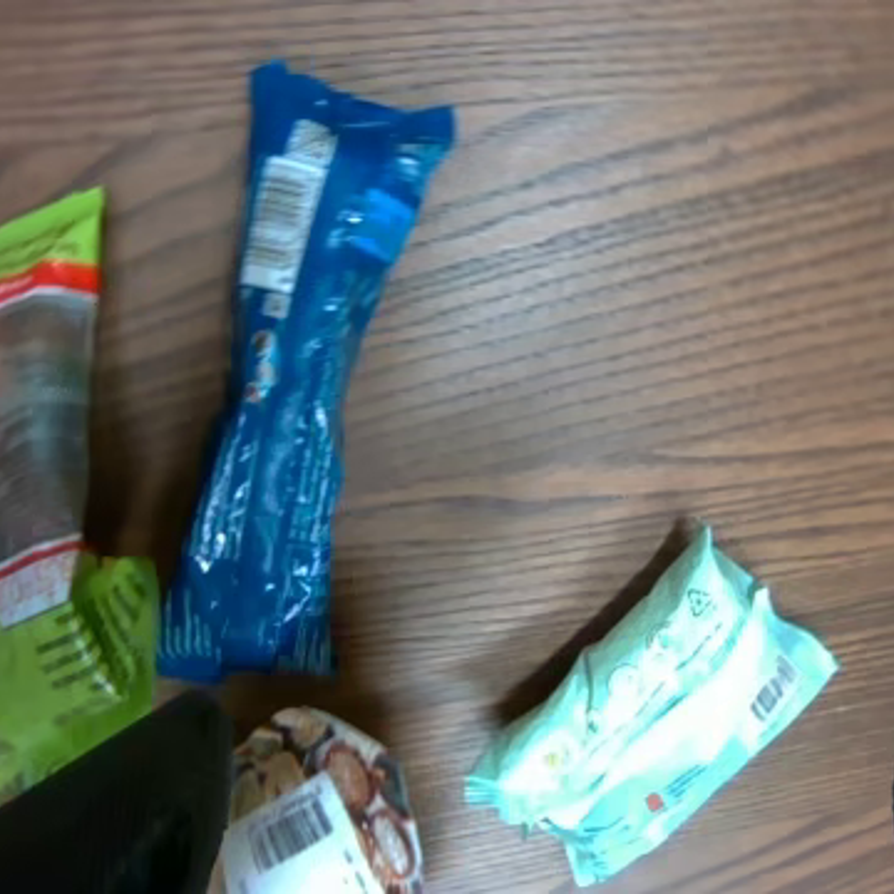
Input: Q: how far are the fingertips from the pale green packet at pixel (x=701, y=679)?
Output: 7.5 in
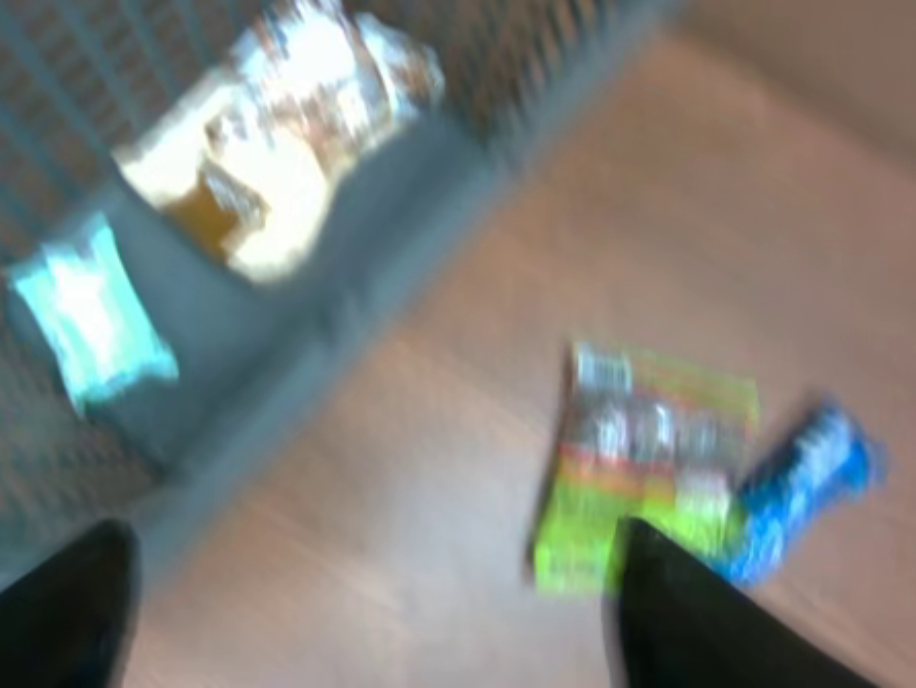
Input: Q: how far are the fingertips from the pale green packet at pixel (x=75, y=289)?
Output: 17.6 in
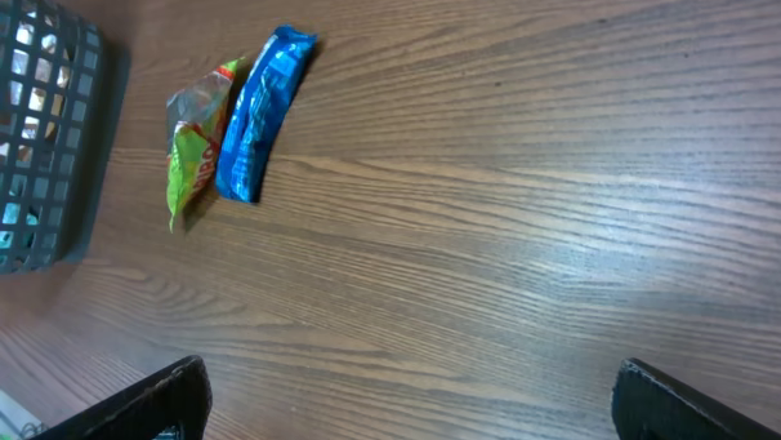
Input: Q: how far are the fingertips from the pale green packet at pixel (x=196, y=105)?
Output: 17.7 in
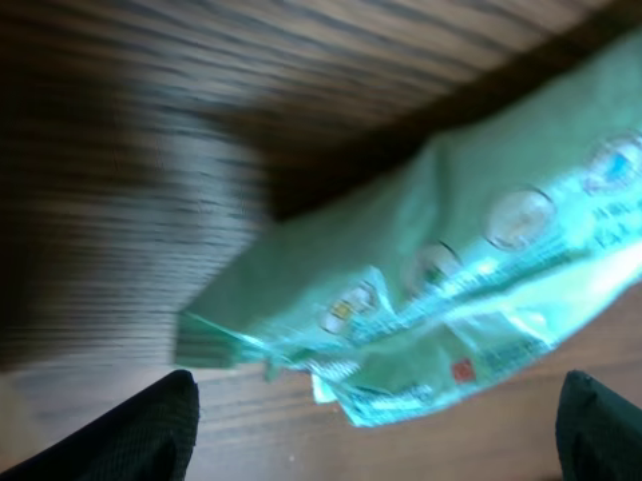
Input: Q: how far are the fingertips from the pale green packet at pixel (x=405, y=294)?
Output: 1.1 in
